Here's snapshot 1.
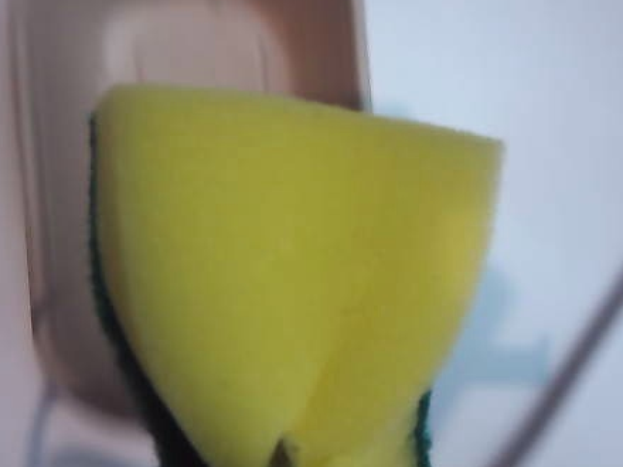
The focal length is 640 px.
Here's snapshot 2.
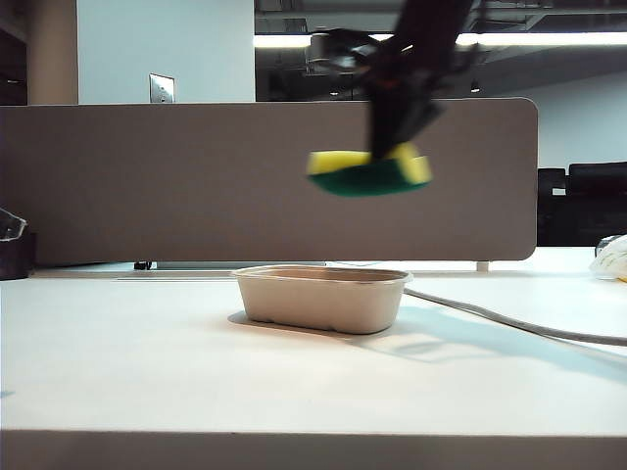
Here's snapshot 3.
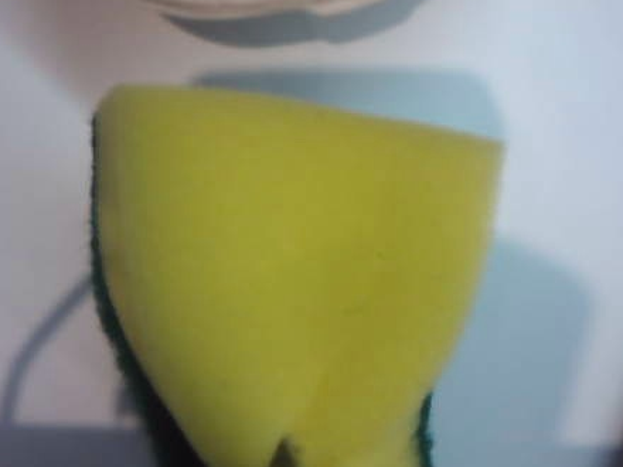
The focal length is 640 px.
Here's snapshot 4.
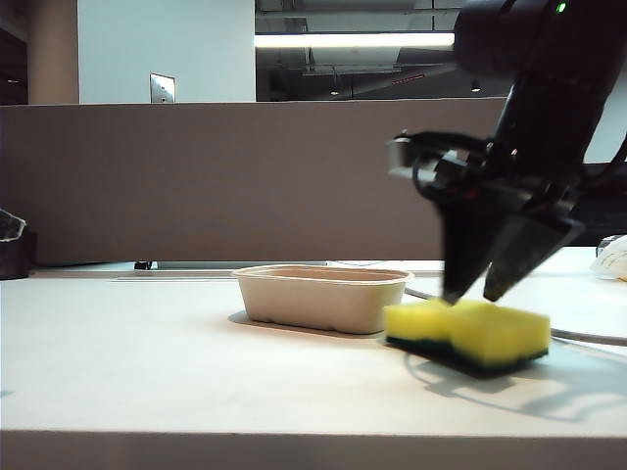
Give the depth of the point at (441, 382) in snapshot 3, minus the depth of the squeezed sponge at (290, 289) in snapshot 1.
0.065 m
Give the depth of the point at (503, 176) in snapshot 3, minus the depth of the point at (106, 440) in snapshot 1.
-0.088 m
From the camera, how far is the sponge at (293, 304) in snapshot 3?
0.101 m
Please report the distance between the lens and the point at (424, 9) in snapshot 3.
0.163 m
